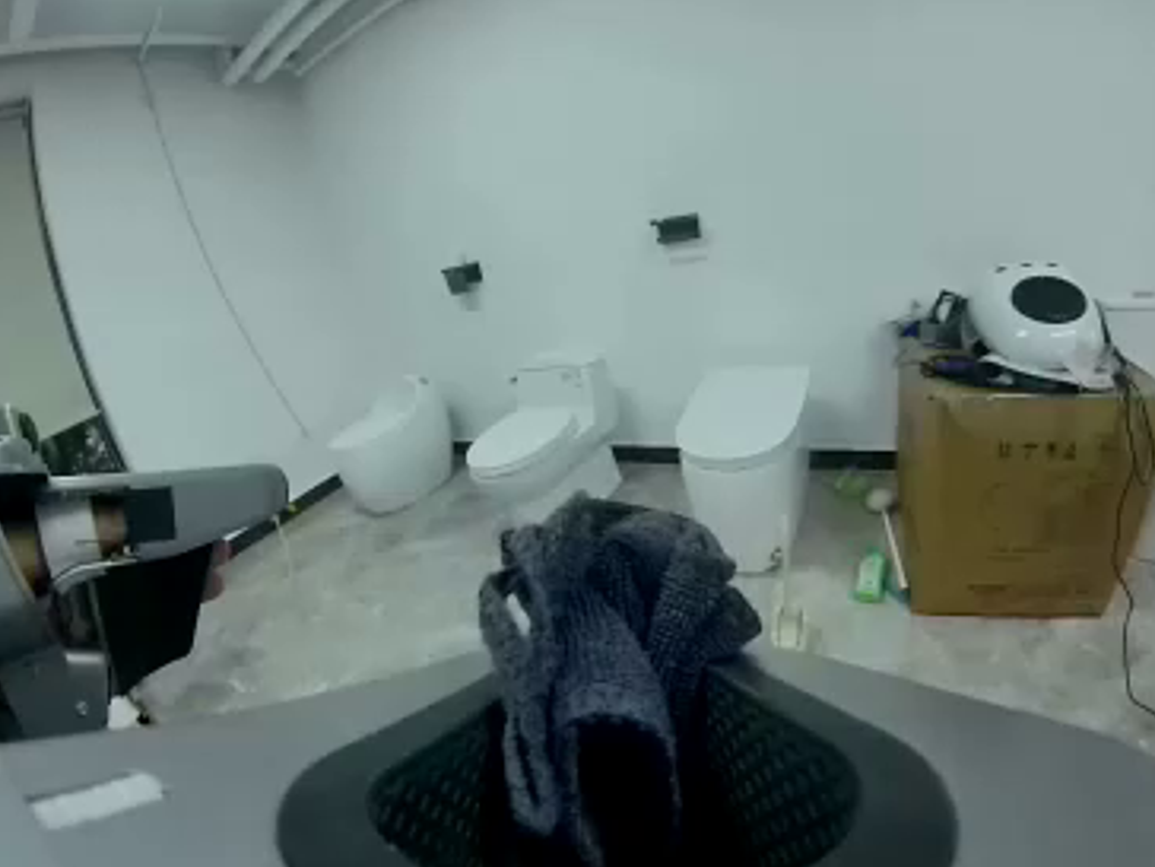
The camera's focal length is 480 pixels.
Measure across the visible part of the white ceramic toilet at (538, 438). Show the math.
Real span ≈ 54.1 cm
Endpoints: (476, 441), (609, 435)
Apparent span = √((609 - 476)² + (441 - 435)²) = 133 px
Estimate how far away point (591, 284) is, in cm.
211.2
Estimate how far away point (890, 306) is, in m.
1.65
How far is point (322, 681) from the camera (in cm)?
134.5
